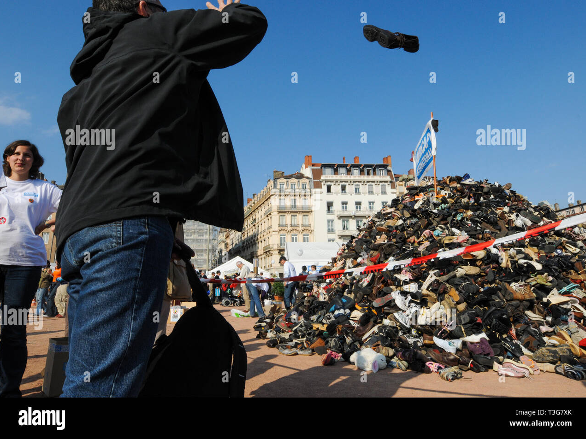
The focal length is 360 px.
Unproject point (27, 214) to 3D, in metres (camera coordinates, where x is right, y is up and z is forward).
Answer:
(-2.49, 0.04, 3.38)

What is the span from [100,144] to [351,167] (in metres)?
63.8

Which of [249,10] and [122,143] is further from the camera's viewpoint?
[249,10]

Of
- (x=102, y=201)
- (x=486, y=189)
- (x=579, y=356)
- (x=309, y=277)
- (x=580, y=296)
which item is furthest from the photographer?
(x=486, y=189)

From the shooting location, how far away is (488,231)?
7857 mm

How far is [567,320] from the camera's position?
5.39 metres

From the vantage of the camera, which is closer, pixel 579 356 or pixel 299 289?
pixel 579 356

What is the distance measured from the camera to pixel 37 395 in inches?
142

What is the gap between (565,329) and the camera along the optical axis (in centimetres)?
514

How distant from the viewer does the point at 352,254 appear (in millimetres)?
9592

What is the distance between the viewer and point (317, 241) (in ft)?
198

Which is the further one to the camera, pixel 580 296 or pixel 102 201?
pixel 580 296

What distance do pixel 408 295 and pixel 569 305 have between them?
240 centimetres

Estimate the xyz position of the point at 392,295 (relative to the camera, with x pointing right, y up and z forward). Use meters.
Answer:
(1.75, -1.34, 6.29)

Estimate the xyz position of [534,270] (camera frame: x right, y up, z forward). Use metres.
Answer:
(4.38, -0.93, 6.47)

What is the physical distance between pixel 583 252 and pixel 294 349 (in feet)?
21.4

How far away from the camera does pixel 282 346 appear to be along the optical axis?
6450 mm

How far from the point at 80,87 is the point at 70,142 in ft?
0.82

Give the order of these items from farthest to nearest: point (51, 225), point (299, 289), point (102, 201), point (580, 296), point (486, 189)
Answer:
point (299, 289) → point (486, 189) → point (580, 296) → point (51, 225) → point (102, 201)

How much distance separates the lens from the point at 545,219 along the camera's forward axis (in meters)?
8.95

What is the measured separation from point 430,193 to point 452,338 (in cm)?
642

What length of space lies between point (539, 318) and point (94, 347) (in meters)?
6.28

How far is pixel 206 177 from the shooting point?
1497 millimetres
